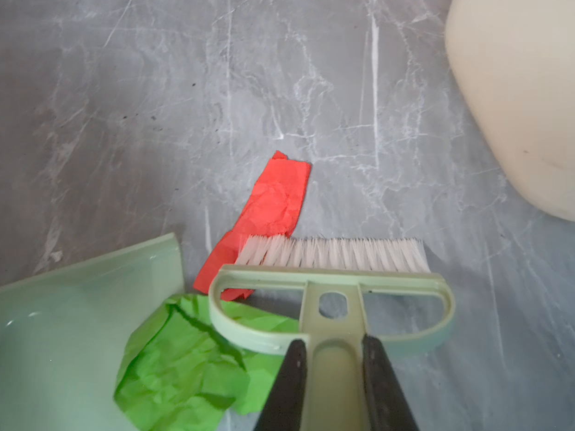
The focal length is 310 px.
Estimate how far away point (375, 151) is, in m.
0.216
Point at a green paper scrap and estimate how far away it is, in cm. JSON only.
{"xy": [186, 375], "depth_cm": 15.1}
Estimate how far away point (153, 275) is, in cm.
18.5
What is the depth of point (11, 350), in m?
0.170
